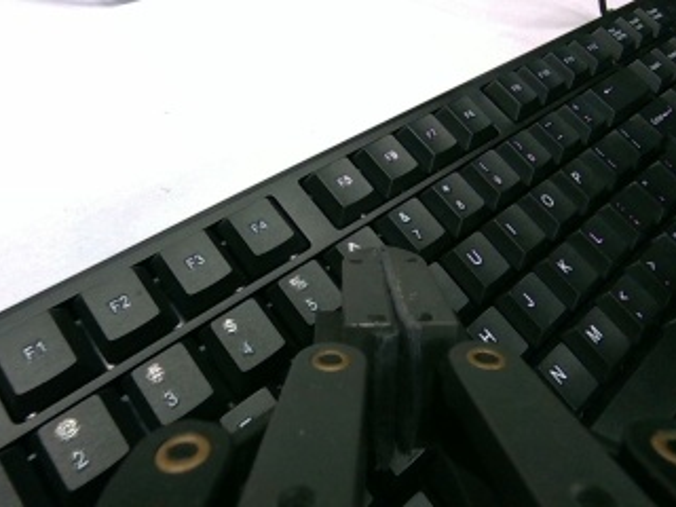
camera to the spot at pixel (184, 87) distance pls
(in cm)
16.7 centimeters.
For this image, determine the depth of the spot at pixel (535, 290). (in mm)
129 millimeters.
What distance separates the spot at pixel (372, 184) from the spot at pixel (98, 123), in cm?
9.4 centimeters.
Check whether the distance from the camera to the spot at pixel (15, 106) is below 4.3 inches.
No.
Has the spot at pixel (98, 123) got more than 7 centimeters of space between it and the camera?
Yes.
